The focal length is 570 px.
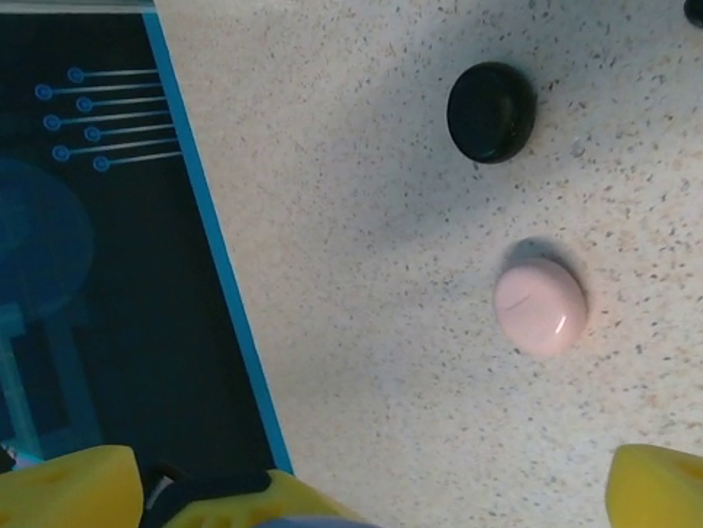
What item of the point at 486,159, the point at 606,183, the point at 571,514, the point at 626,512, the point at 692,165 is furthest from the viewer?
the point at 571,514

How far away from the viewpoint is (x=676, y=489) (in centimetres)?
7.4

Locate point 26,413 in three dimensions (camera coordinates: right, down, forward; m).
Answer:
(-0.333, 0.153, 0.588)

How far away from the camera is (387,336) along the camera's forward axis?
0.421 metres

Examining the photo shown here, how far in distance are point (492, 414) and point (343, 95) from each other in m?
0.235

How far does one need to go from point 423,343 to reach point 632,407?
0.148m

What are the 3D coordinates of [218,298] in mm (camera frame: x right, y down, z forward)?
(-165, 43, 713)

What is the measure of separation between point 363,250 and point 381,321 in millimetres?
54

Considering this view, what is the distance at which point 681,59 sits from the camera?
0.213 meters

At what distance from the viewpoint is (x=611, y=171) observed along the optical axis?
9.71 inches

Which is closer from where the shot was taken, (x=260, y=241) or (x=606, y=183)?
(x=606, y=183)

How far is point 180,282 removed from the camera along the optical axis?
0.694m

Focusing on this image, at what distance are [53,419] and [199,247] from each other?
24.8 cm

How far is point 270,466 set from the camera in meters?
0.705

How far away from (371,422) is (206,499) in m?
0.341

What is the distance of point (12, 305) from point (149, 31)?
379 millimetres

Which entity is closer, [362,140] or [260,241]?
[362,140]

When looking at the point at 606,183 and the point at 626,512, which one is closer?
the point at 626,512

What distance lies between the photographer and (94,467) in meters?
0.082

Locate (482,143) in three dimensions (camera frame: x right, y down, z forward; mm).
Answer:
(64, -59, 279)

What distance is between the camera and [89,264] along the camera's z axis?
64.7 centimetres

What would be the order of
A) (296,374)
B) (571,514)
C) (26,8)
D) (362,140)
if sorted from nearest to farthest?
(571,514)
(362,140)
(296,374)
(26,8)

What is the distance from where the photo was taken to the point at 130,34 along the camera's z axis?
72.4cm
